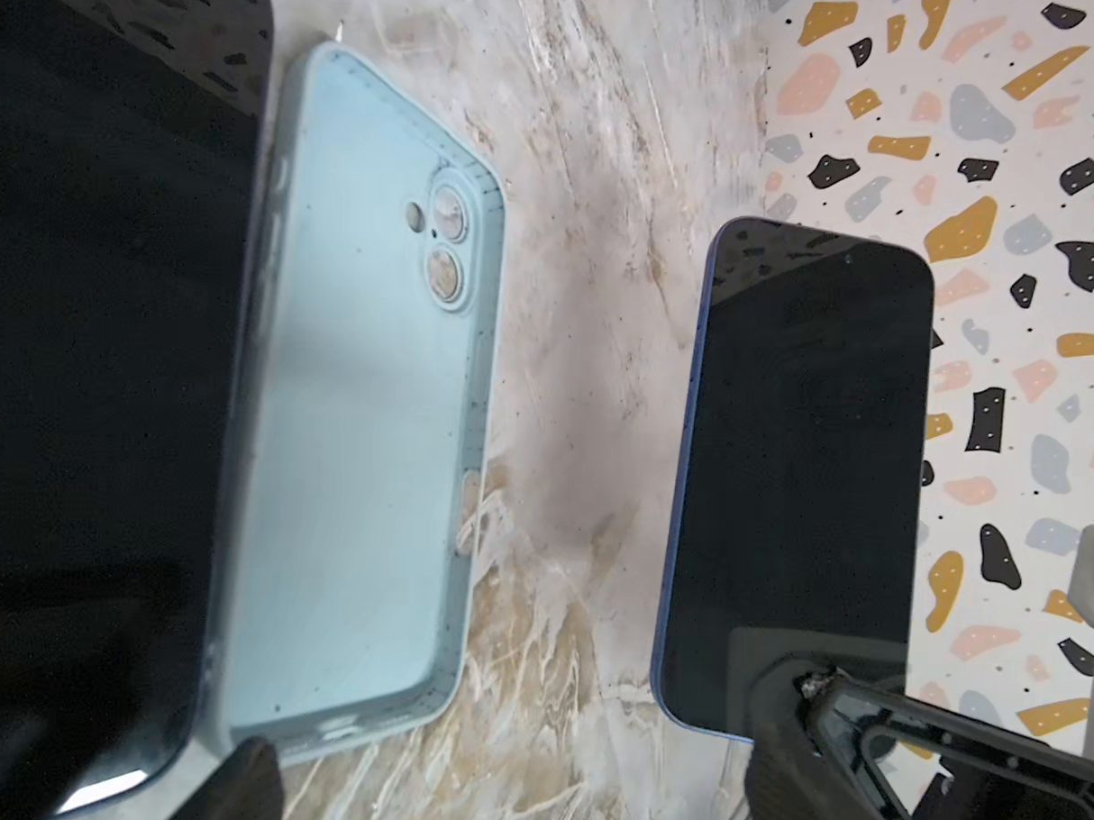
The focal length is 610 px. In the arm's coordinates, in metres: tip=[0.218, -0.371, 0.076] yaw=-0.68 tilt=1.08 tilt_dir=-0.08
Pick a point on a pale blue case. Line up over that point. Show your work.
Pale blue case: at (341, 620)
Going straight down, the gripper lands at: (255, 697)
Gap right in the image: about 0.023 m
Gap up in the image: about 0.011 m
Image right, in the arm's axes = (cos(yaw), sin(yaw)) = (cos(-0.68), sin(-0.68)) = (0.778, -0.629)
Image up, in the arm's axes = (-sin(yaw), cos(yaw)) = (0.629, 0.778)
Move = gap right * image right + gap up * image up = 0.023 * (0.778, -0.629) + 0.011 * (0.629, 0.778) = (0.025, -0.006) m
New position = tip + move = (0.218, -0.371) + (0.025, -0.006) = (0.243, -0.377) m
Distance to move = sqrt(0.025^2 + (-0.006)^2) = 0.026 m
Lined up already (within 0.02 m)? 0.026 >= 0.02, so no
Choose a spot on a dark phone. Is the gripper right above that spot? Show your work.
Dark phone: at (797, 493)
Going straight down, the gripper lands at: (255, 697)
Gap right in the image: about 0.118 m
Gap up in the image: about 0.037 m
Image right, in the arm's axes = (cos(yaw), sin(yaw)) = (cos(-0.68), sin(-0.68)) = (0.778, -0.629)
Image up, in the arm's axes = (-sin(yaw), cos(yaw)) = (0.629, 0.778)
Move = gap right * image right + gap up * image up = 0.118 * (0.778, -0.629) + 0.037 * (0.629, 0.778) = (0.115, -0.045) m
New position = tip + move = (0.218, -0.371) + (0.115, -0.045) = (0.333, -0.416) m
Distance to move = sqrt(0.115^2 + (-0.045)^2) = 0.123 m
Lined up (within 0.02 m)? 0.123 >= 0.02, so no
